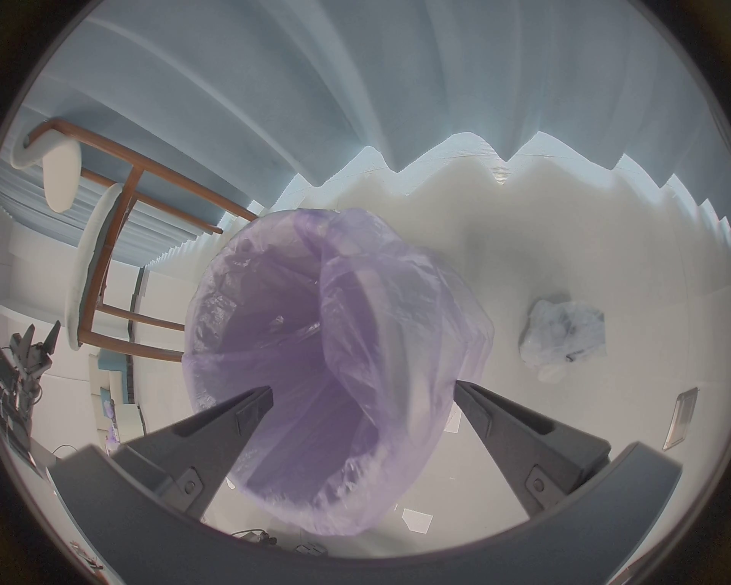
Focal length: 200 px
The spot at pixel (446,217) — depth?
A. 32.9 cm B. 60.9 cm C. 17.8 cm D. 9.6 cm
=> A.
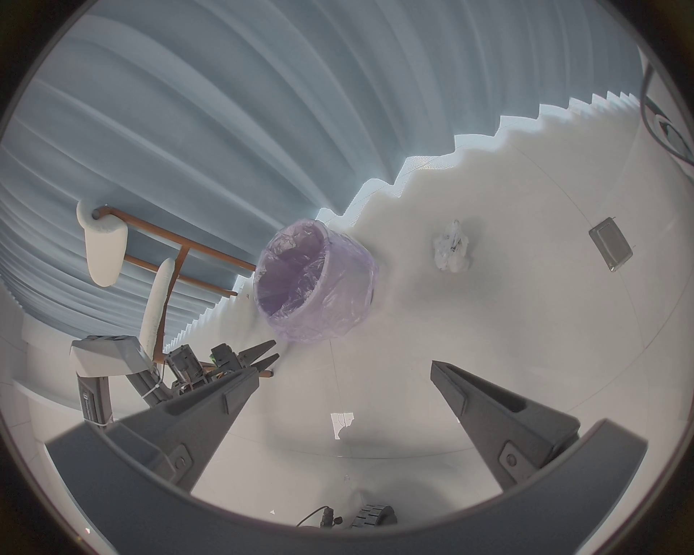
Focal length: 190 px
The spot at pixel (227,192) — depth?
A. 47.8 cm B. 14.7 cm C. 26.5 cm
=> A.
